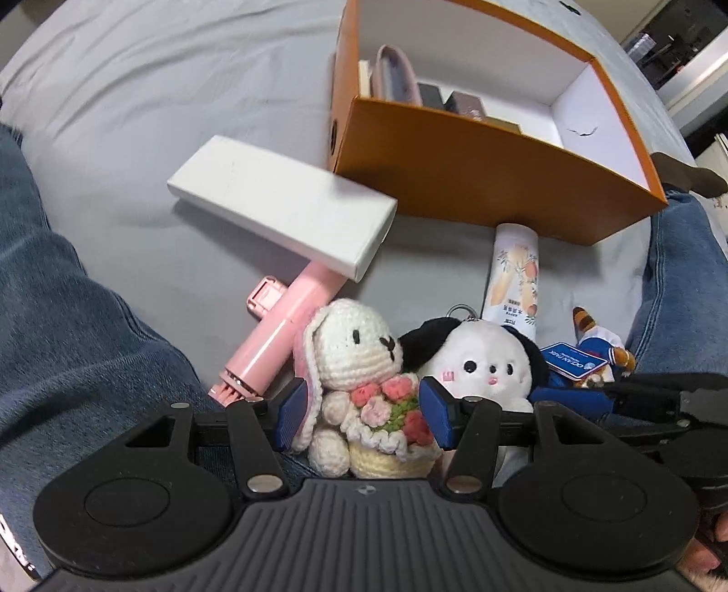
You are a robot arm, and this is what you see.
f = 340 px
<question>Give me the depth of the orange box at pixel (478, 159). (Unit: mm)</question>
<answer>approximately 181 mm</answer>
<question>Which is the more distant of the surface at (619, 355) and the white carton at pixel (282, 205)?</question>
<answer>the surface at (619, 355)</answer>
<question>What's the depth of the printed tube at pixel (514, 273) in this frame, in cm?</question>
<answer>approximately 24.0 cm</answer>
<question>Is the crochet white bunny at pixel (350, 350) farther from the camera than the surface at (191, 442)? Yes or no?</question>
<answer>yes</answer>
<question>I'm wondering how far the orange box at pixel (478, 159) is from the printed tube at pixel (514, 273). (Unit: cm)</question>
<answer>approximately 9.5 cm</answer>
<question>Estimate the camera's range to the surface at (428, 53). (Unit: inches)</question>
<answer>approximately 11.0 in</answer>
